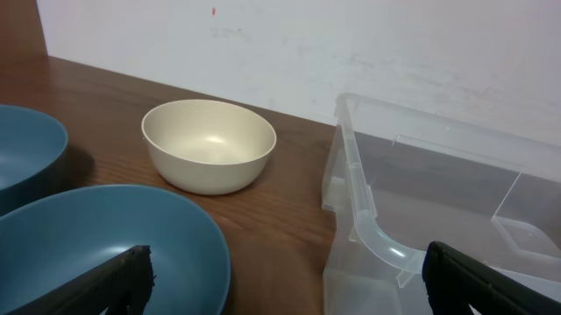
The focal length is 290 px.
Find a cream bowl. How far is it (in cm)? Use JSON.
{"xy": [211, 140], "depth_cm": 43.9}
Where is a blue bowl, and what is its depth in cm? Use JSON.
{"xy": [68, 231], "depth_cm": 24.1}
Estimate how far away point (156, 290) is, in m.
0.24
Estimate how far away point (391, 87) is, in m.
0.56
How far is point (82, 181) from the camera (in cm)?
32.9
